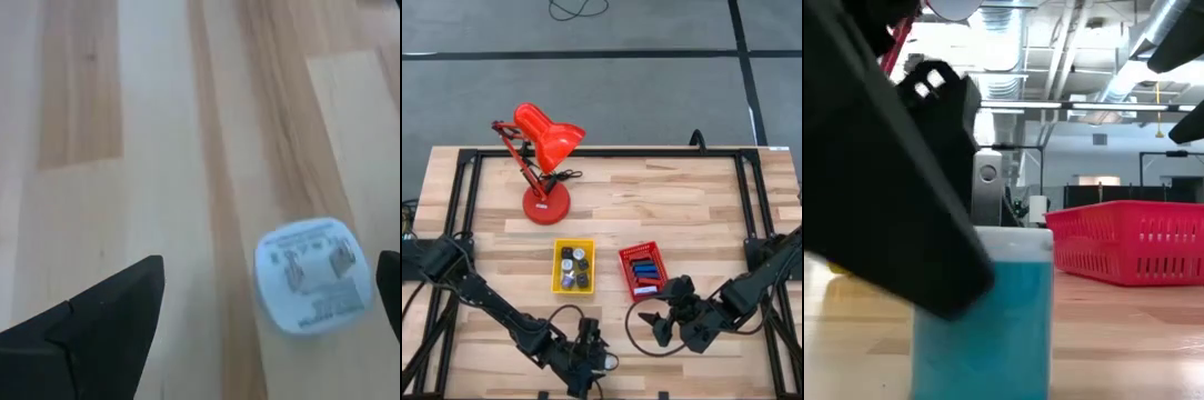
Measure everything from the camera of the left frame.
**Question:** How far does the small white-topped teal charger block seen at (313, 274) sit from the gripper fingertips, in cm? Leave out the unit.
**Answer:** 1.7

